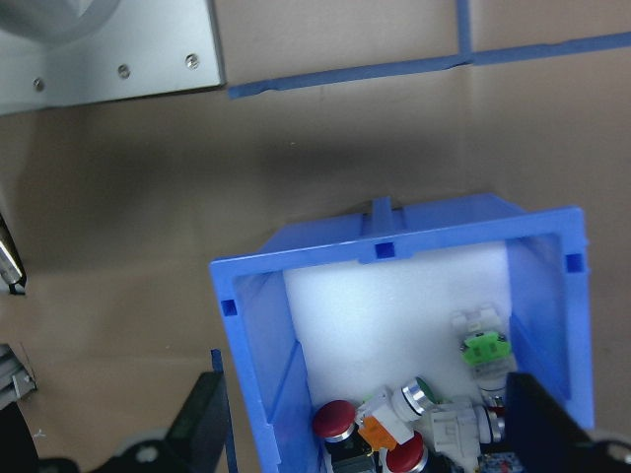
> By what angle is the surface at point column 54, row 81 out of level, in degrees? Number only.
3
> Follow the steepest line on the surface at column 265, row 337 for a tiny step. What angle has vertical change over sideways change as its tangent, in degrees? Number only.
89
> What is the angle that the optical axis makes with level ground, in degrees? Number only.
73
